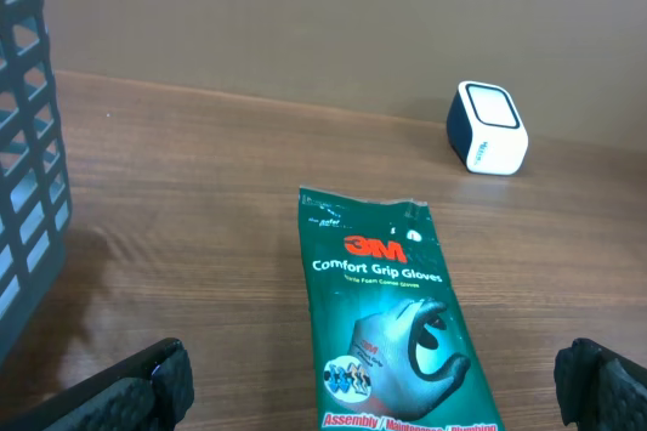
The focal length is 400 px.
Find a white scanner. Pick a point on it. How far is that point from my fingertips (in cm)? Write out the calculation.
Where the fingertips would meet: at (375, 359), depth ≈ 9.5 cm
White scanner: at (487, 128), depth ≈ 52.5 cm
Forward = object depth − fingertip depth = 52.5 − 9.5 = 43.0 cm
Right of the fingertips ≈ 14.5 cm
Down from the fingertips ≈ -15.6 cm
Straight-line distance = √(forward² + right² + down²) = √(43.0² + 14.5² + (-15.6)²) = 48.0 cm
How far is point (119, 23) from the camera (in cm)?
49.4
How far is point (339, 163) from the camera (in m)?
0.49
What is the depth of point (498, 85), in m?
0.64
